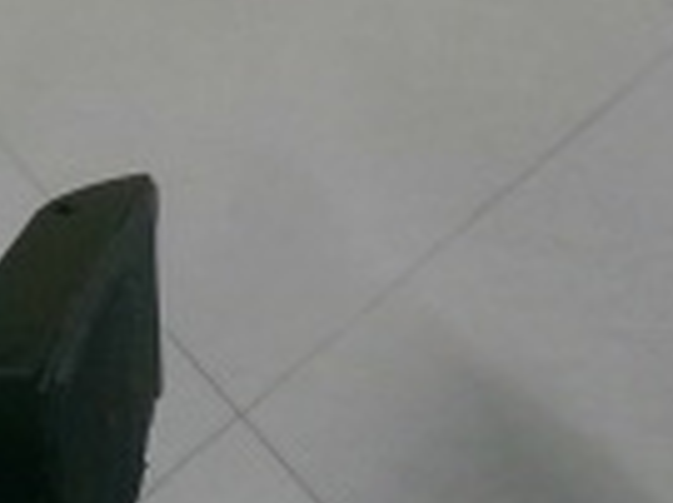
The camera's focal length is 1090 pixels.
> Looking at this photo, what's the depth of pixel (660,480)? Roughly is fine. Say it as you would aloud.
Fourteen centimetres
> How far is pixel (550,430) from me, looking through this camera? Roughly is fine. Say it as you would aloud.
Fourteen centimetres
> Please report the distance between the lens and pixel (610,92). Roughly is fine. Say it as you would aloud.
Sixteen centimetres
